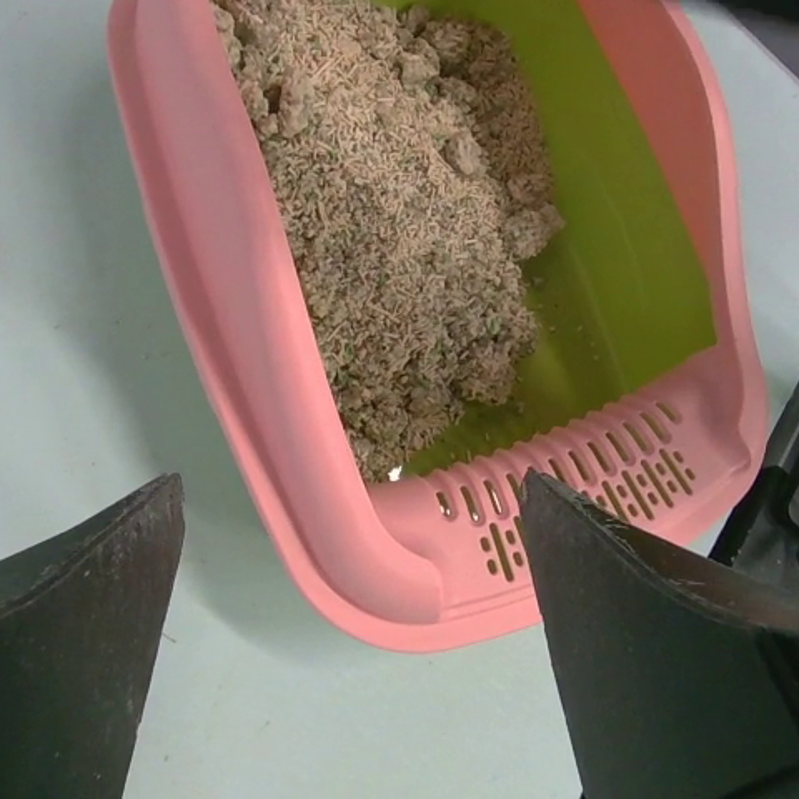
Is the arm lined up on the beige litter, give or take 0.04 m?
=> no
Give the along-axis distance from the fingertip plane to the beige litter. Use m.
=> 0.277 m
